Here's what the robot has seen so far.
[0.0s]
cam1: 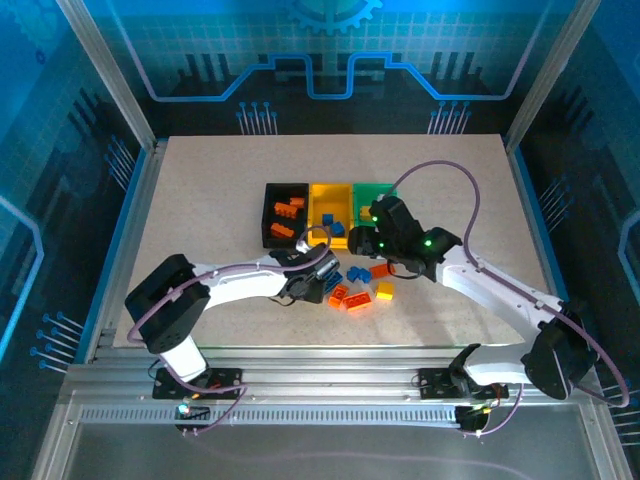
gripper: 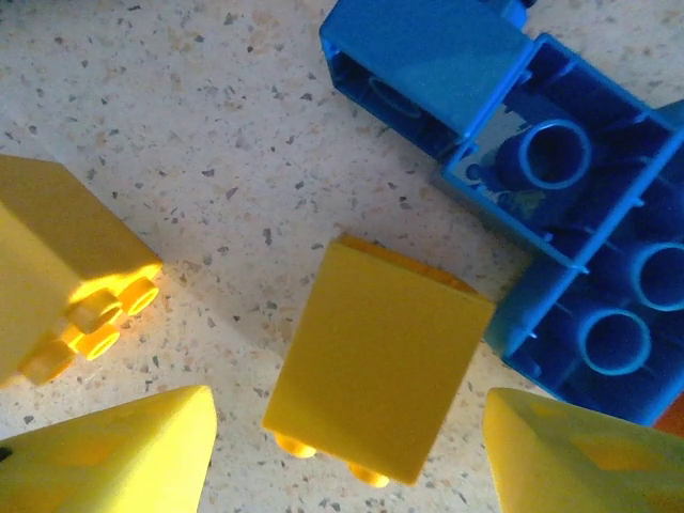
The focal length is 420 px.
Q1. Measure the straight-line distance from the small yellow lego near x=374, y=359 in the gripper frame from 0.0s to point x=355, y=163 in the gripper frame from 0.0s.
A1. Best guess: 50 millimetres.

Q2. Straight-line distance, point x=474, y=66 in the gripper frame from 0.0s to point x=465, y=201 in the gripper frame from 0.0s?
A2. Roughly 28 millimetres in a straight line.

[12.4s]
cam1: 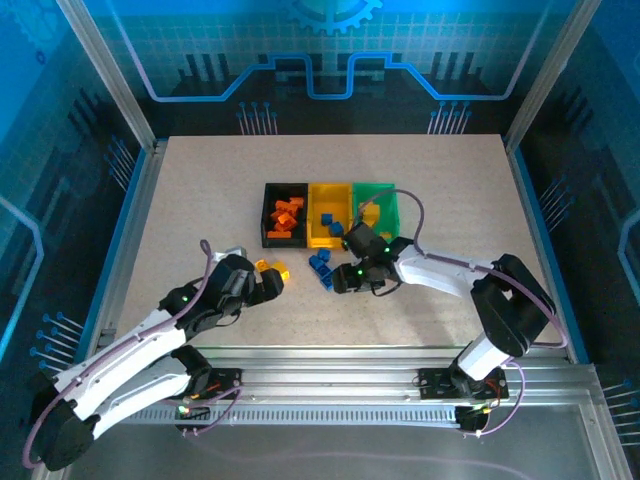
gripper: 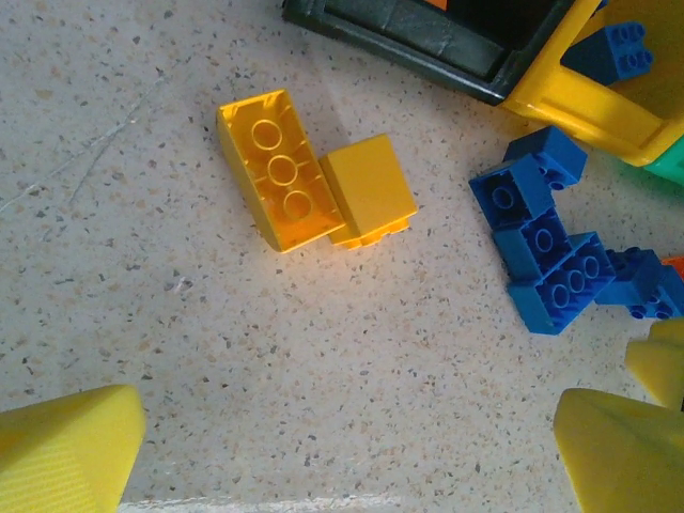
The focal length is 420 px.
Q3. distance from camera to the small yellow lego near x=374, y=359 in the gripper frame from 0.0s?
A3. 75 millimetres from the camera.

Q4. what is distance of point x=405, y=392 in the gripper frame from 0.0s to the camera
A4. Roughly 75 millimetres from the viewpoint.

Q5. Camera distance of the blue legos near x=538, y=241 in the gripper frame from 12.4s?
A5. 237 millimetres or so.

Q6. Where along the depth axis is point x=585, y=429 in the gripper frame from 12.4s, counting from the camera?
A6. It's 82 millimetres away.

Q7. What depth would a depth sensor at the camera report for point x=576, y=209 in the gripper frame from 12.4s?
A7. The depth is 276 millimetres.

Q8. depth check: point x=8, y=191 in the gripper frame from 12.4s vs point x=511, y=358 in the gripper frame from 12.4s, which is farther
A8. Point x=511, y=358 in the gripper frame from 12.4s sits farther back.

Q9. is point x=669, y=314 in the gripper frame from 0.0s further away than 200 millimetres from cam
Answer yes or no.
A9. No.

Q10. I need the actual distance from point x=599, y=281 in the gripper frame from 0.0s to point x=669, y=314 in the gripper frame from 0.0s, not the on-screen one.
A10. ~14 millimetres

